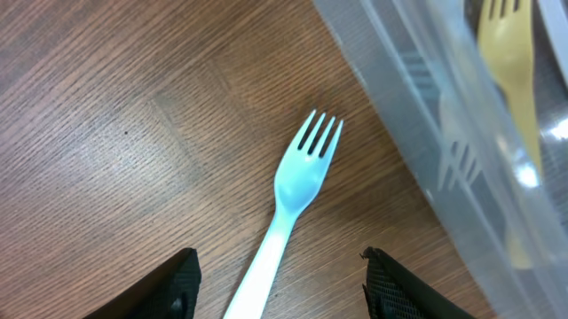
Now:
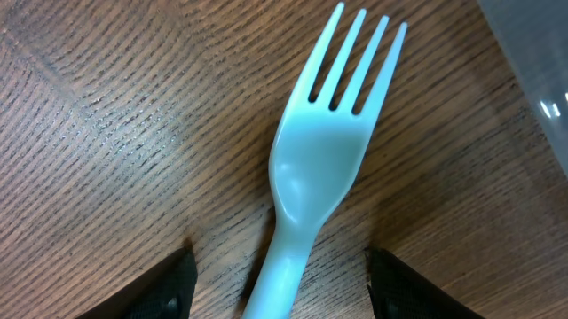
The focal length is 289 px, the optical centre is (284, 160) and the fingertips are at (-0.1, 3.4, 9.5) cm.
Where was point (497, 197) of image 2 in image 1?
[398, 209]
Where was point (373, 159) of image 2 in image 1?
[329, 181]
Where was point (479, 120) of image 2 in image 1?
[385, 166]
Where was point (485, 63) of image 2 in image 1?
[385, 138]
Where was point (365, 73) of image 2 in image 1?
[325, 138]
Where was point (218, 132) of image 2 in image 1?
[249, 159]
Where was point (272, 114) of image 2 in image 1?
[278, 153]
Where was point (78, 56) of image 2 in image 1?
[184, 115]
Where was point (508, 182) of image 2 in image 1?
[403, 201]
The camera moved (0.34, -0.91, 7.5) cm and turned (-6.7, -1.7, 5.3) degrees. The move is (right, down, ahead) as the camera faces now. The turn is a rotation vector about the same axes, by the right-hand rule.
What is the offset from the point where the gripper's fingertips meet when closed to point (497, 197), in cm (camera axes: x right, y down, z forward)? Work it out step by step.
Same point in image 1: (398, 209)
Lens distortion: small
Without the rotation = (398, 209) rotated by (6.7, 1.7, -5.3) degrees = (409, 164)
Parallax in x = 409 − 497 = -88 px
Pixels from centre = 409 − 284 = 125 px
Depth = (focal length × move right − pixels from centre × move ahead) / parallax = (289 × 0.34 − 125 × 7.5) / (-88) = (98.26 − 937.5) / (-88) = -839.24 / (-88) = 9.5 cm
Right of the camera = (x − centre x) × depth / focal length = (497 − 284) × 9.5 / 289 = 7.0 cm
Down from the camera = (y − centre y) × depth / focal length = (197 − 160) × 9.5 / 289 = 1.2 cm
From the fingertips = (right, down, depth) − fingertips = (7.0, 1.2, 9.5) − (-0.1, 3.4, 9.5) = (7.1, -2.2, 0.0) cm
Between the fingers? no
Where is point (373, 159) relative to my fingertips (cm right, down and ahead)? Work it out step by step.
Same point in image 1: (329, 181)
Lens distortion: small
Without the rotation = (329, 181) rotated by (6.7, 1.7, -5.3) degrees = (338, 143)
Parallax in x = 338 − 373 = -35 px
Pixels from centre = 338 − 284 = 54 px
Depth = (focal length × move right − pixels from centre × move ahead) / parallax = (289 × 0.34 − 54 × 7.5) / (-35) = (98.26 − 405) / (-35) = -306.74 / (-35) = 8.8 cm
Right of the camera = (x − centre x) × depth / focal length = (373 − 284) × 8.8 / 289 = 2.7 cm
Down from the camera = (y − centre y) × depth / focal length = (159 − 160) × 8.8 / 289 = 0.0 cm
From the fingertips = (right, down, depth) − fingertips = (2.7, 0.0, 8.8) − (-0.1, 3.4, 9.5) = (2.8, -3.4, -0.7) cm
Between the fingers? no
